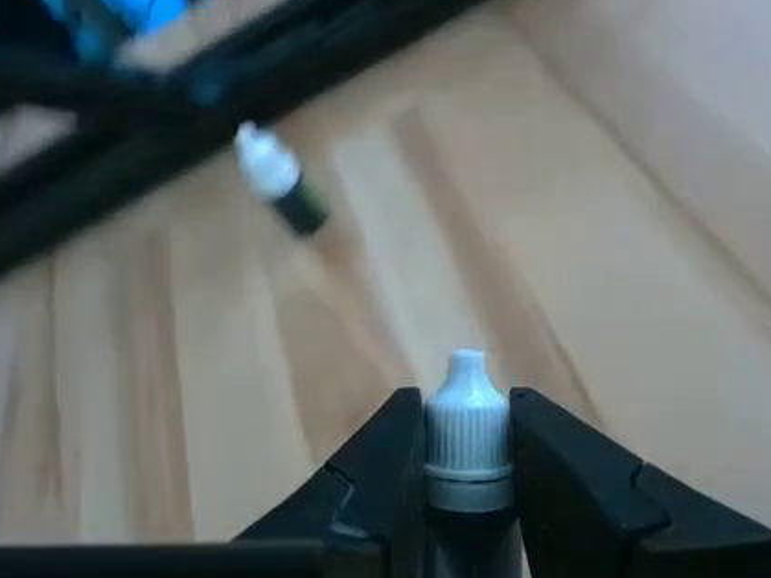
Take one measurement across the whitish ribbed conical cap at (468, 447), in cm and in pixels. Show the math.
Physical span ≈ 2.6 cm
Opposite edges: (468, 350), (468, 510)
Span in pixels = 510 - 350 = 160 px
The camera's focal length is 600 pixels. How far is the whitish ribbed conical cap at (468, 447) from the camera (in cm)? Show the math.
Distance = focal length × physical span / span in pixels = 600 × 2.6 / 160 = 9.8 cm
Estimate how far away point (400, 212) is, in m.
0.236
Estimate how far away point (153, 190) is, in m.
0.314
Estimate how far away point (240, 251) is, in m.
0.260
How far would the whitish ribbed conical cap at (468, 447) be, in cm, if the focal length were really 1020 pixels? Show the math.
Distance = focal length × physical span / span in pixels = 1020 × 2.6 / 160 = 16.6 cm
